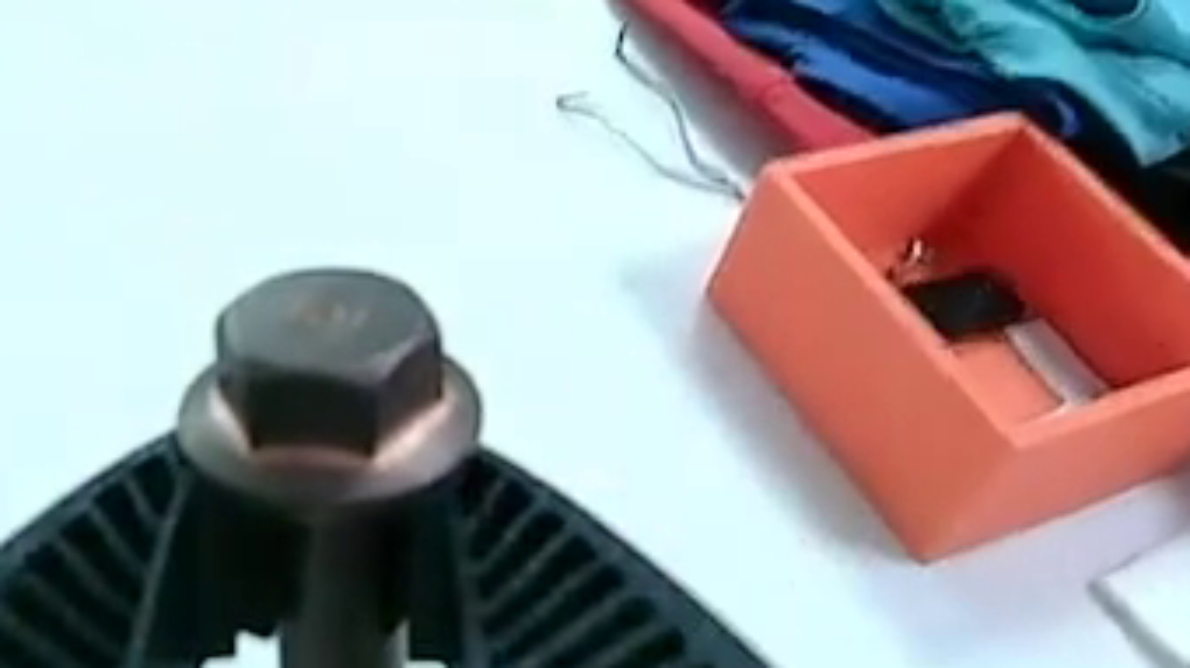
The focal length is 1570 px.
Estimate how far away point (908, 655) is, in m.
0.38
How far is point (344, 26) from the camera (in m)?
0.54
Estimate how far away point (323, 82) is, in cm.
51.1
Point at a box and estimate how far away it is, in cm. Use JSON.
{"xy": [950, 431], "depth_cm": 39.3}
